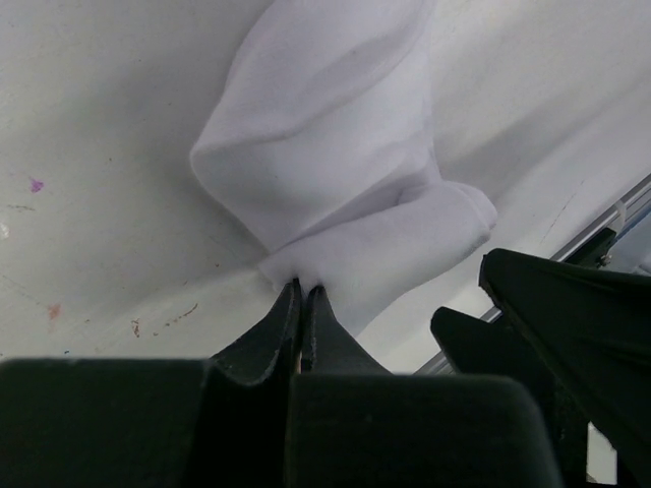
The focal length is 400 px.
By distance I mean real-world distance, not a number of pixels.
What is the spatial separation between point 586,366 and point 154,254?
13.4cm

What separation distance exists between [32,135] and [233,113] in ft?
0.154

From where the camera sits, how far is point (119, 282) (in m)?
0.123

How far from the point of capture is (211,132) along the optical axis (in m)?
0.110

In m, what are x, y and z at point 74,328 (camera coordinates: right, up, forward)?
(-0.078, -0.026, 0.124)

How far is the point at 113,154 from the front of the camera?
10.1 centimetres

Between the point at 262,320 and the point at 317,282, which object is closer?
the point at 262,320

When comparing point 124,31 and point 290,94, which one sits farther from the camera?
point 290,94

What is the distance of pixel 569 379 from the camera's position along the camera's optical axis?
116mm

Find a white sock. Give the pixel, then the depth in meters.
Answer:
(326,153), 0.133 meters

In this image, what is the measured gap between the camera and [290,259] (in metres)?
0.146

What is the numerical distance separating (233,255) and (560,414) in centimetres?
15.5

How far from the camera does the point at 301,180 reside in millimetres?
133

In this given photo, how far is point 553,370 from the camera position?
0.121m

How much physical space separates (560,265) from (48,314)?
16.0cm

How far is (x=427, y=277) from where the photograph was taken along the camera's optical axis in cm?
15.6

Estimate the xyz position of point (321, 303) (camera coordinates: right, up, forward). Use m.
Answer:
(-0.001, -0.017, 0.120)

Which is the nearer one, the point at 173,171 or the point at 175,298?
the point at 173,171
